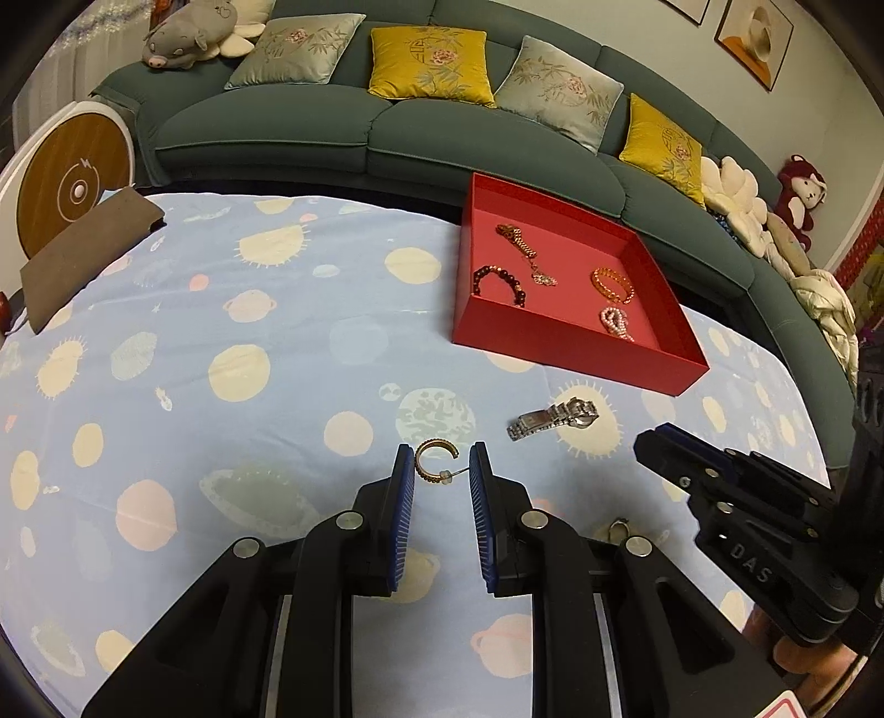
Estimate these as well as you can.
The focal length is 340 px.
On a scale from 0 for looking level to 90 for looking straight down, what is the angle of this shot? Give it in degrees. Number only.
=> 51
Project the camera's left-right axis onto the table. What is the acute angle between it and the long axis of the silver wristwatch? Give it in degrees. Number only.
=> 13
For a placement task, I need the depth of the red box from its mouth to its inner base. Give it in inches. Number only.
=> 1.9
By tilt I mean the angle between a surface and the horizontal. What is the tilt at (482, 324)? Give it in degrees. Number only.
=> 89
